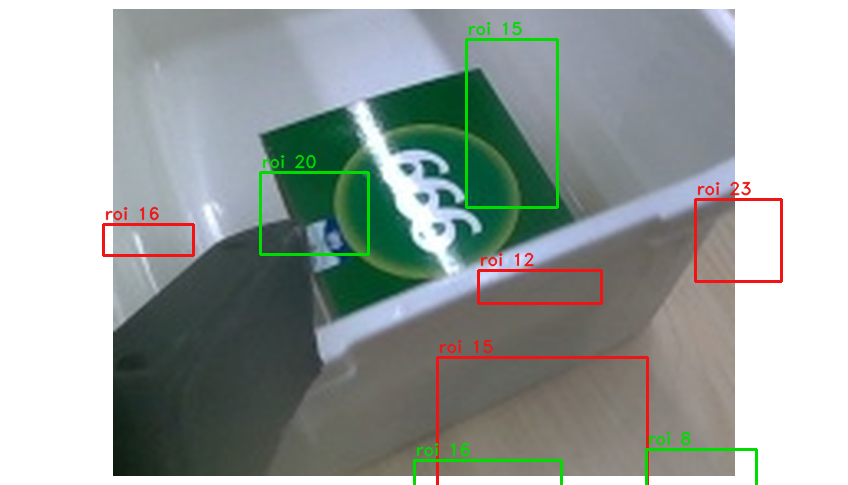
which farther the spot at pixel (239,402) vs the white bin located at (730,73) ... The white bin located at (730,73)
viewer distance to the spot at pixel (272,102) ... 33.7 cm
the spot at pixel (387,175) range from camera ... 21.2 cm
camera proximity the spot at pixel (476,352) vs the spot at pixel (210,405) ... The spot at pixel (210,405)
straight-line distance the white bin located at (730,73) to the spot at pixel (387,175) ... 10.0 cm
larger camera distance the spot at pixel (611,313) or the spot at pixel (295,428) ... The spot at pixel (611,313)
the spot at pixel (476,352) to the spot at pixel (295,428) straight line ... 4.8 cm
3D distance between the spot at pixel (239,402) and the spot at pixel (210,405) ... 0.6 cm
